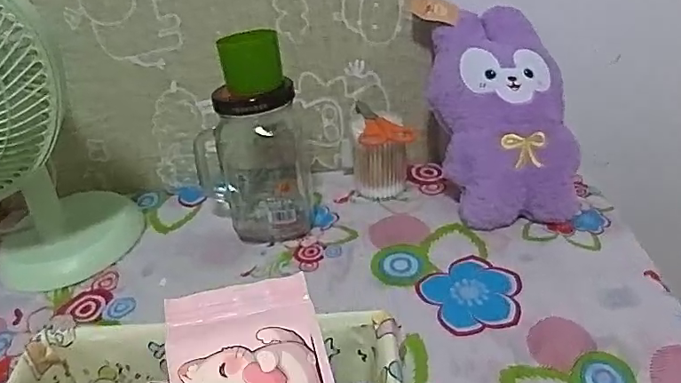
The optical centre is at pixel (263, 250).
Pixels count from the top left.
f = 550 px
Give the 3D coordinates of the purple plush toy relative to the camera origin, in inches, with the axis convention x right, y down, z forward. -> (8.3, -6.3, 17.5)
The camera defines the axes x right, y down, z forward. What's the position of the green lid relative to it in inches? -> (-0.4, -6.6, 16.6)
